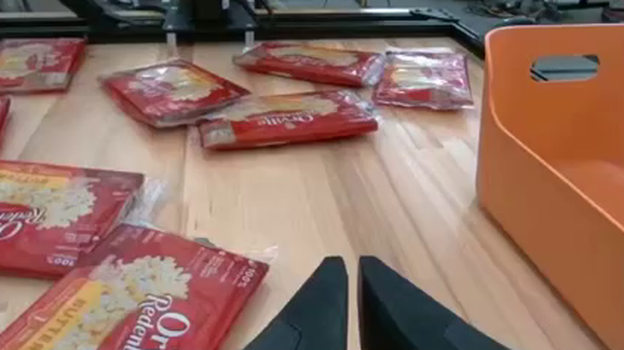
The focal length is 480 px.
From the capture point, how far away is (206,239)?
0.307 m

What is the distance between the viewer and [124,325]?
241mm

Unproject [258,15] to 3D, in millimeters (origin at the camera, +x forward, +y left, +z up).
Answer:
(733, 82, 241)

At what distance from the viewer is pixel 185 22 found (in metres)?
0.679

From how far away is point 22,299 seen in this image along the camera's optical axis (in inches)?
10.44

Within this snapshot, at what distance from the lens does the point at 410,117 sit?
0.496m

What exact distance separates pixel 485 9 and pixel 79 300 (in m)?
5.010

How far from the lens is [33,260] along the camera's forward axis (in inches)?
11.00

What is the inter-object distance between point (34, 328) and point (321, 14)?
652 mm

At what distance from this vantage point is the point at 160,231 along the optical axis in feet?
0.985

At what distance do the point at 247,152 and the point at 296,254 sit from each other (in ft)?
0.458

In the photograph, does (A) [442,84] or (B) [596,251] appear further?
(A) [442,84]

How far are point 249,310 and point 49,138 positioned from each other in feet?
0.923

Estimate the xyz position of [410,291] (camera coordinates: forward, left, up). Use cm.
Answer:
(8.4, -1.7, -2.1)

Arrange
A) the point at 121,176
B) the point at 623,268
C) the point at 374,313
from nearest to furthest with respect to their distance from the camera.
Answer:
the point at 374,313, the point at 623,268, the point at 121,176

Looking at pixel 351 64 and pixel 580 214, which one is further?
pixel 351 64

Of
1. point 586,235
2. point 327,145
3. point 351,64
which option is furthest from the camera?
point 351,64

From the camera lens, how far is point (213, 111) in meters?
0.464

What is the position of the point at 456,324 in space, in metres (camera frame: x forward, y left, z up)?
(0.071, -0.022, -0.022)

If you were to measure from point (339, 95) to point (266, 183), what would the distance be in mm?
167

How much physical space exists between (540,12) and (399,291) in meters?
5.117

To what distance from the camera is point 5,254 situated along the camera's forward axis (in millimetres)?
280
